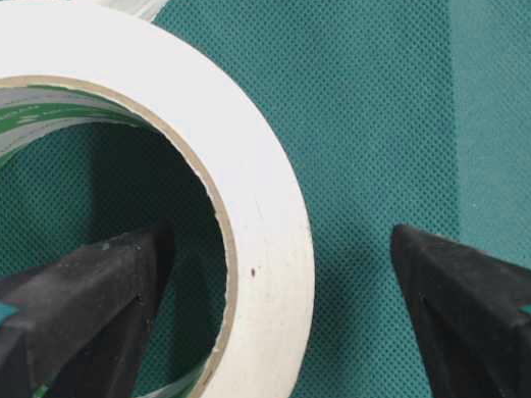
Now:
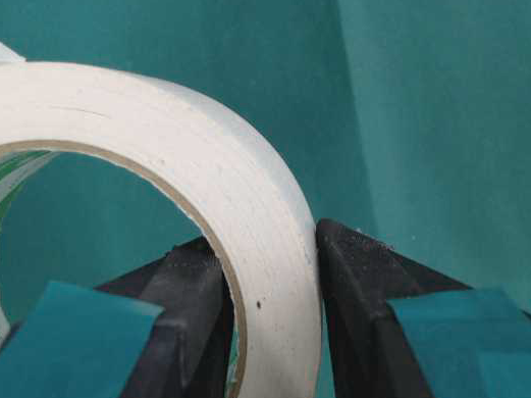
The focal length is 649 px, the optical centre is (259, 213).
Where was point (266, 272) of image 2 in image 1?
moved
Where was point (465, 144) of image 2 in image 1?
out of view
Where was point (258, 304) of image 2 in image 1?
moved
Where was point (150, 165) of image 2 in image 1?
moved
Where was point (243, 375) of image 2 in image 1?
moved
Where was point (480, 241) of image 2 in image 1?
out of view
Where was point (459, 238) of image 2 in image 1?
out of view
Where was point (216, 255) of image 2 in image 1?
on the gripper
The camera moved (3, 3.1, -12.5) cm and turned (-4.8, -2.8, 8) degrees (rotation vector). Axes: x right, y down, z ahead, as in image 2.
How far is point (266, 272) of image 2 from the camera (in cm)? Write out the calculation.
In image 1: it moved, so can't triangulate
Depth ≈ 12.3 cm
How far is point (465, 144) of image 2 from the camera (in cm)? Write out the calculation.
In image 1: out of view, so can't triangulate
Depth ≈ 26.2 cm
